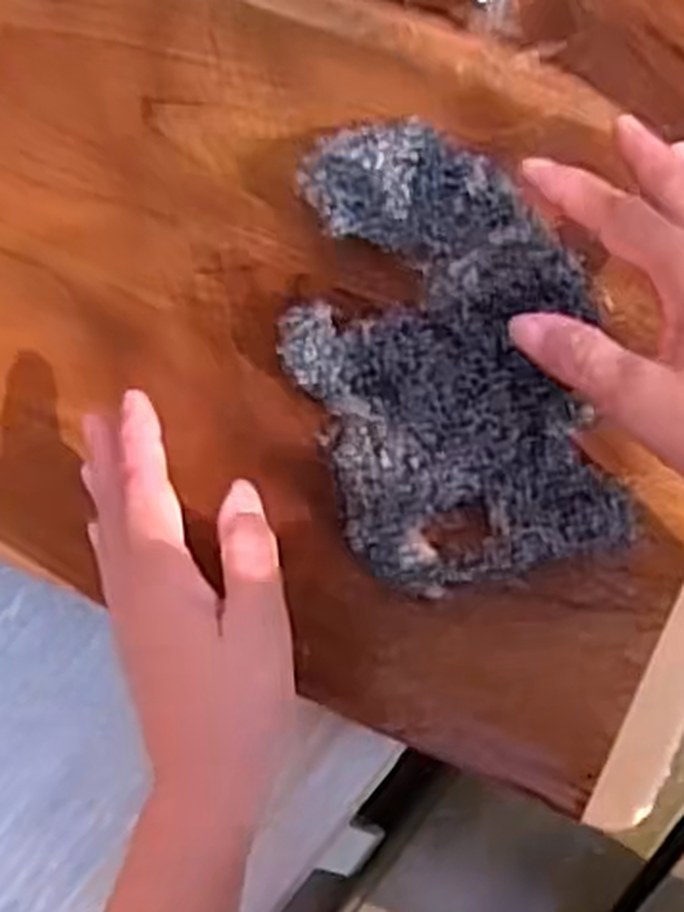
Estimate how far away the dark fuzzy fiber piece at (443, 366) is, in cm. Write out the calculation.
Edges: (386, 121), (500, 578)
True size ≈ 20.9 cm
Size in the image = √((500 - 386)² + (578 - 121)²) = 471 px
Focal length ≈ 1120 px
Distance from the camera = focal length × true size / size in the image = 1120 × 20.9 / 471 = 49.7 cm
